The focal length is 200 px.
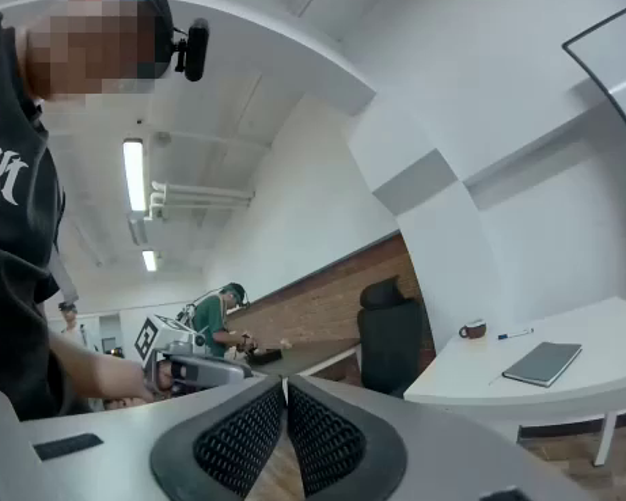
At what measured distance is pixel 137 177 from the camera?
5.629ft

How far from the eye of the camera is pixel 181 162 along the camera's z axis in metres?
2.237

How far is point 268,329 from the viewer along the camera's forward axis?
9.135 ft

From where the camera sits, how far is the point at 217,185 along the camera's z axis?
2.716 meters

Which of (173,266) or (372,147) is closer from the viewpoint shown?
(372,147)

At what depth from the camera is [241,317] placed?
3.565 m

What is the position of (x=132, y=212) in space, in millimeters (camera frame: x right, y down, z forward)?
(-2368, -578, 2122)

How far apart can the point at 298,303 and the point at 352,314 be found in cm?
75.8

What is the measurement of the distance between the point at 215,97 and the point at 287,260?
1821mm

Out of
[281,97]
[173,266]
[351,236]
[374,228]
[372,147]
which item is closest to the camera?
[372,147]

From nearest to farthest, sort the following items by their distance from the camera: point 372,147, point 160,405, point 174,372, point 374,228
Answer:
point 160,405
point 174,372
point 372,147
point 374,228

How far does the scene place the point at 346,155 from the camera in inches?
60.13

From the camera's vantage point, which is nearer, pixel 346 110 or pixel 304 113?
pixel 346 110

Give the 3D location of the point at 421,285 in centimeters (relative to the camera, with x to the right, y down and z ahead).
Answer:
(60.3, 18.3, 107.5)

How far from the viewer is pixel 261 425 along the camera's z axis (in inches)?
2.97

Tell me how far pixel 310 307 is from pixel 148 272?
4772 millimetres

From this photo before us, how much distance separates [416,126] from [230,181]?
8.187 ft

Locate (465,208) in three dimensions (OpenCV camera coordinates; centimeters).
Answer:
(73.6, -21.5, 89.8)

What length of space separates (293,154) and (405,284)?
1.603m

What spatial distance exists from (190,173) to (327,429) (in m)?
3.128

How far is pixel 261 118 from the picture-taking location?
1999mm

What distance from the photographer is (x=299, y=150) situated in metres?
1.952

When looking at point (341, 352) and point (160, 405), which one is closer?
point (160, 405)
